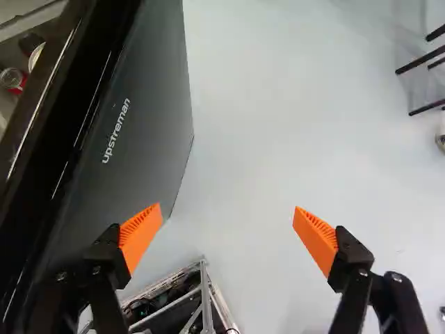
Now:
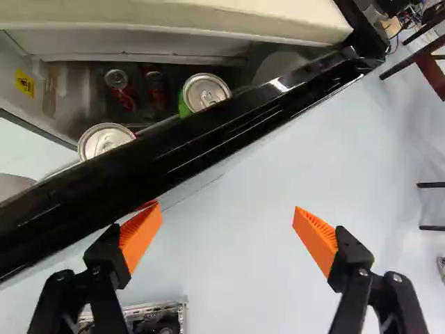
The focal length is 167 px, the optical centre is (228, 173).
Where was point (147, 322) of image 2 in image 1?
[175, 288]
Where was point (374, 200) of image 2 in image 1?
[354, 104]
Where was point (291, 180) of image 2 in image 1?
[263, 117]
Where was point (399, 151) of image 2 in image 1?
[367, 43]
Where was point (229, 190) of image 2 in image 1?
[204, 151]
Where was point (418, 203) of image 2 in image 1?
[401, 89]
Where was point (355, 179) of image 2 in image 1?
[329, 91]
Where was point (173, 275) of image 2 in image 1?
[184, 243]
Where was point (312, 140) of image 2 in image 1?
[271, 68]
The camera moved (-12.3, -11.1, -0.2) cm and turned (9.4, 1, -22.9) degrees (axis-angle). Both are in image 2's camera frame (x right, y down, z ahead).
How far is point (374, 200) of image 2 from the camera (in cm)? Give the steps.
Match in image 1: (354, 104)
Lens distortion: small
With the camera's turn undone = (354, 104) rotated by (-9.4, -1, 22.9) degrees = (357, 185)
Shift in x = 357 - 374 = -17 px
Pixels from centre = 357 - 228 = 129 px
Depth = (focal length * move right - pixels from centre * move ahead) / shift = (167 * (-12.3) - 129 * (-0.2)) / (-17) = (-2054.1 - (-25.8)) / (-17) = -2028.3 / (-17) = 119.3 cm
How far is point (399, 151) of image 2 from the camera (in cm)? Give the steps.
Match in image 1: (367, 43)
Lens distortion: too large to triangulate
Depth by eye ~ 134.6 cm
